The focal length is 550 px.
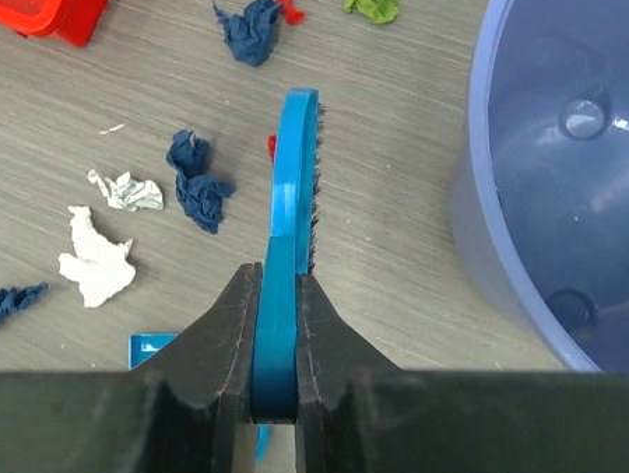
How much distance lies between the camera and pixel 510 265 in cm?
18.3

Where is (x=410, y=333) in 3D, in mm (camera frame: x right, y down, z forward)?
(77, 78, 452)

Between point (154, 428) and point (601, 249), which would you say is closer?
point (154, 428)

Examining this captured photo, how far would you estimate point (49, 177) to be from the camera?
500mm

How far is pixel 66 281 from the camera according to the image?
0.490 metres

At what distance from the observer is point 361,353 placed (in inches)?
3.47

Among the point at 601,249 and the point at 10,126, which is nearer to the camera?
the point at 601,249

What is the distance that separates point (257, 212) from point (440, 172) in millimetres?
158

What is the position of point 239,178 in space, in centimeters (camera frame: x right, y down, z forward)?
(-6.6, -5.1, 47.9)

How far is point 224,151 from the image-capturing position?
1.581 feet

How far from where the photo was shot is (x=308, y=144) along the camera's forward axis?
0.172 metres

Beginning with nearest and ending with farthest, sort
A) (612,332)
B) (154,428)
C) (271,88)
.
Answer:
(154,428) → (612,332) → (271,88)

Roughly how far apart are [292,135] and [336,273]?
303 millimetres

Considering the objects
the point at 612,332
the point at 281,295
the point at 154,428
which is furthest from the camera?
the point at 612,332

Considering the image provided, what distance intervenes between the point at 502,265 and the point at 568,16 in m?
0.204

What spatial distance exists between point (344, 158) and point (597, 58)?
20.1 cm

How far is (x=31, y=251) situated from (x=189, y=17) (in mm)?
263

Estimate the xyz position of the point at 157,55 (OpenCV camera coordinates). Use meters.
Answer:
(-0.147, -0.169, 0.497)

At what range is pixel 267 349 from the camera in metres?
0.105

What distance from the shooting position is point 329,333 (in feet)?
0.318

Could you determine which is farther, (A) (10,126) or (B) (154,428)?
(A) (10,126)

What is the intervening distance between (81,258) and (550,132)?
16.01 inches

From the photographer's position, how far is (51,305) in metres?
0.490
